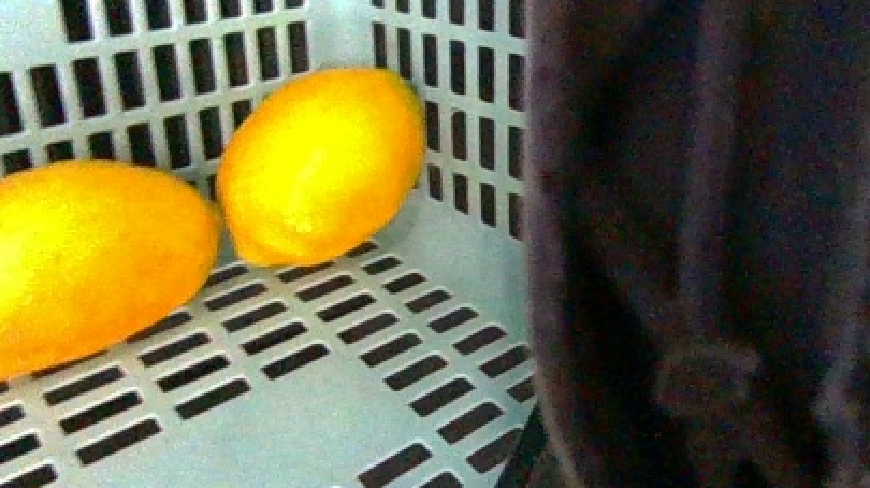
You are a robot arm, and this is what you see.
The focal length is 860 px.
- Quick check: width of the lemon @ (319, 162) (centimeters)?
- Maybe 7.2 cm.
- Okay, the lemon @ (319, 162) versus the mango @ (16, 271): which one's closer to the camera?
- That would be the mango.
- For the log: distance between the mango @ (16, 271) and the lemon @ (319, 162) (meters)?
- I'd say 0.094 m.
